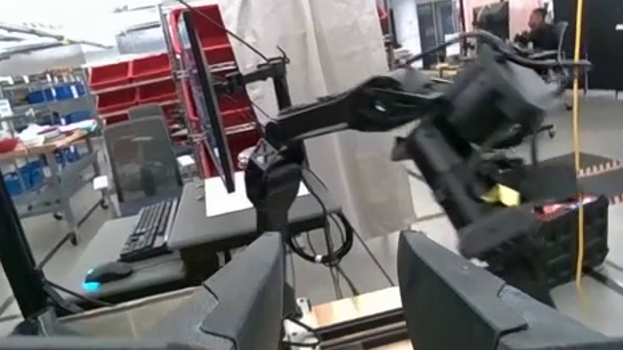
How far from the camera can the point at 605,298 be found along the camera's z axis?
2247mm

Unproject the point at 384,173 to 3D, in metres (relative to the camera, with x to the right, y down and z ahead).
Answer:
(0.449, -0.006, 2.712)

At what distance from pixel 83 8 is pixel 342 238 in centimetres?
441.3

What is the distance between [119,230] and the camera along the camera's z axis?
1.42 meters

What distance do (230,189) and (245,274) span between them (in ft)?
3.21

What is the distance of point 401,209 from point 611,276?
119.6 centimetres

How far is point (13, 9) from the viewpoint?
14.370ft

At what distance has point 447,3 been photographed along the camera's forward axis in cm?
554.5

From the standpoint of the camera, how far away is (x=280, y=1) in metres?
2.32

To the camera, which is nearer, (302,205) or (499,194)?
(499,194)

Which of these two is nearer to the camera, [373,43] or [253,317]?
[253,317]

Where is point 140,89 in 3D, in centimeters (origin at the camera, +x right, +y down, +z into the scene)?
(-200.8, -99.6, 496.9)

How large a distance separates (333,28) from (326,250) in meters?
1.34

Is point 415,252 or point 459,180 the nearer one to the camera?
point 415,252

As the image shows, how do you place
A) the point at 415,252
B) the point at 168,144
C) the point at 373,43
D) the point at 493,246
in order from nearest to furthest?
the point at 415,252
the point at 493,246
the point at 373,43
the point at 168,144

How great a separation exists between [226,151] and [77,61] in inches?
186.50

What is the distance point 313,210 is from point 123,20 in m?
4.51

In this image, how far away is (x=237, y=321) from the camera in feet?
0.20

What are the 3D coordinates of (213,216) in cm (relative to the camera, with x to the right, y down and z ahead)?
(-27.7, 11.7, 120.3)

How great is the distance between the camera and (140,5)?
474.6cm

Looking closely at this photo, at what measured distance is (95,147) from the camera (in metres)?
4.74

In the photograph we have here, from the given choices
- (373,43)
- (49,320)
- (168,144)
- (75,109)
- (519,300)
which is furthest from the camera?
(75,109)

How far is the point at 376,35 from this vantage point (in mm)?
2532
